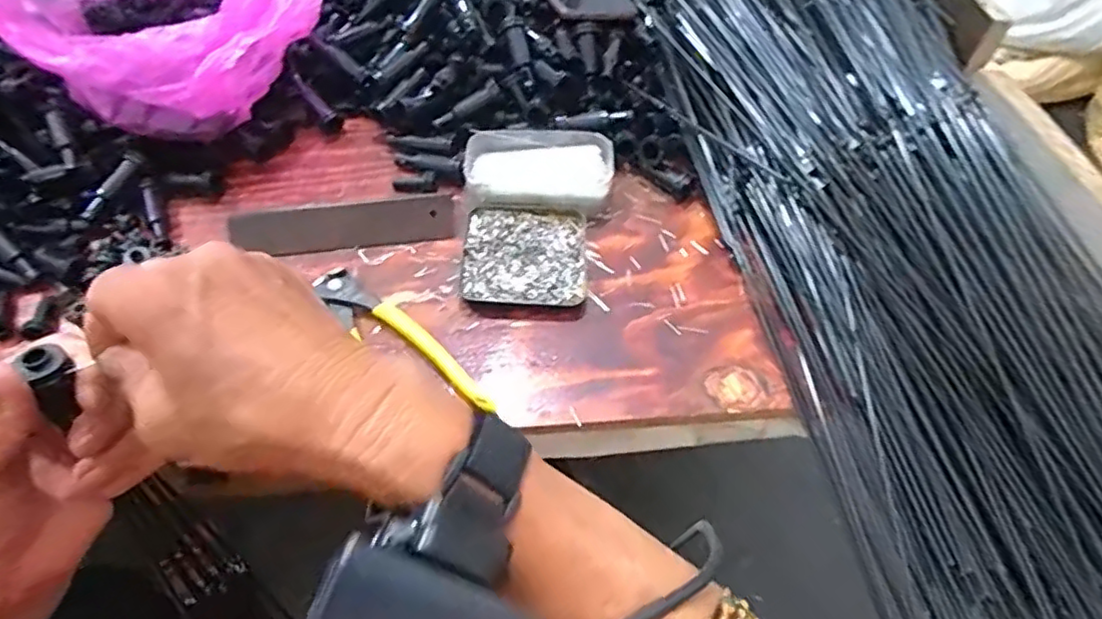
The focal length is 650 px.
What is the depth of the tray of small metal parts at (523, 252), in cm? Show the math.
Edge pixels: (460, 260), (586, 259)
Real span ≈ 10.0 cm
Span in the image = √((586 - 460)² + (260 - 259)²) = 126 px
Distance = focal length × real span / span in the image = 650 × 10.0 / 126 = 51.6 cm
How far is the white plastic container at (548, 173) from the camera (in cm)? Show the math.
Edge pixels: (463, 164), (613, 177)
Real span ≈ 12.8 cm
Span in the image = √((613 - 463)² + (177 - 164)²) = 151 px
Distance = focal length × real span / span in the image = 650 × 12.8 / 151 = 55.1 cm
